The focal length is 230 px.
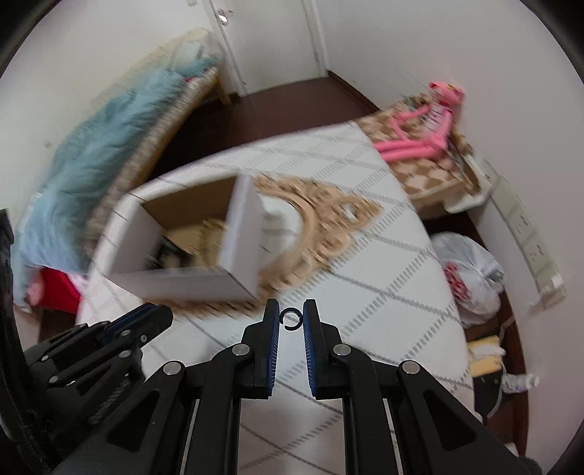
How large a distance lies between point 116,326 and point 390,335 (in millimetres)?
218

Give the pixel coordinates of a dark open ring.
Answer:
(291, 319)

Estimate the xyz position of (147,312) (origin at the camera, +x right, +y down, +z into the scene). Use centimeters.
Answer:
(-10.3, 4.7, 13.4)

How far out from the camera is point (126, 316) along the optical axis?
0.13 meters

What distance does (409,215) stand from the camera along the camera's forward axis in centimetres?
23.2

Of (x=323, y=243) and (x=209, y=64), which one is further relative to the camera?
(x=209, y=64)

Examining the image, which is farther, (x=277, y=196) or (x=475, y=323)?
(x=475, y=323)

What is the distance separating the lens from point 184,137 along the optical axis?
1.65 meters

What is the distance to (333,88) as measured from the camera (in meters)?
1.57

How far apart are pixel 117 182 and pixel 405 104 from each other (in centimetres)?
106.1

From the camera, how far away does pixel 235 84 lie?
5.907ft

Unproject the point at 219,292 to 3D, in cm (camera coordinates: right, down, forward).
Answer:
(-6.6, 4.2, 20.2)

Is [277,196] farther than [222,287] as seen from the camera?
Yes

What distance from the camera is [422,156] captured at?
0.58m

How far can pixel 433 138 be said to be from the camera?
1.539 ft

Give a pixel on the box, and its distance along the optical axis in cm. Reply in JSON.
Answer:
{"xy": [190, 283], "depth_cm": 18.6}

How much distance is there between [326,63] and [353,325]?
245.9 cm

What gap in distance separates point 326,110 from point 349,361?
64.08 inches

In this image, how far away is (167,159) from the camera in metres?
1.48
